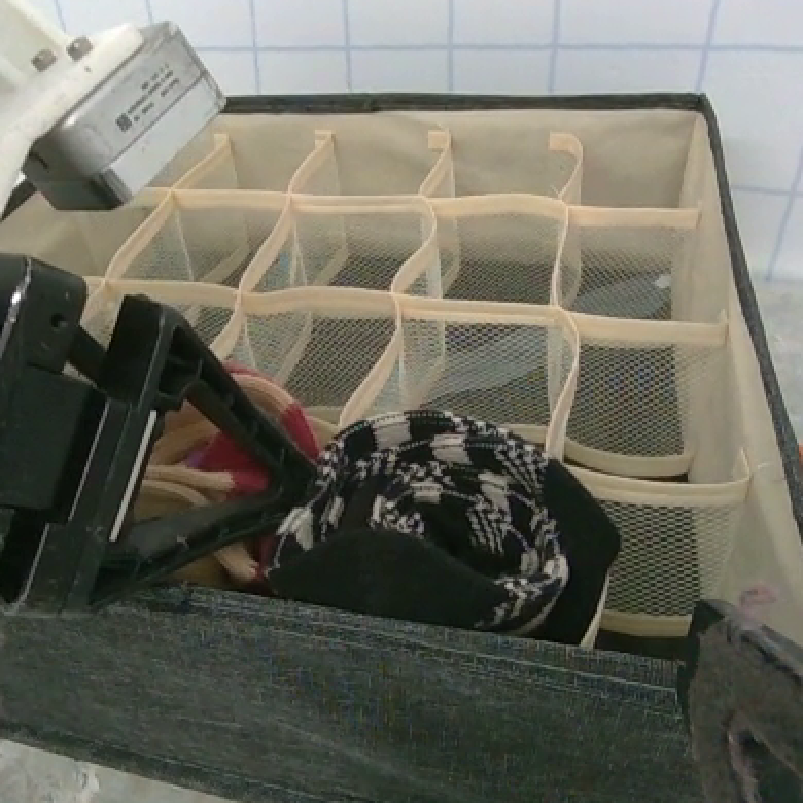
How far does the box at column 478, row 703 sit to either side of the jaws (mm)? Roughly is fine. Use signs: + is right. 33
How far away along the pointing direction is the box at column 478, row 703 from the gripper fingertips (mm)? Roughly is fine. 58
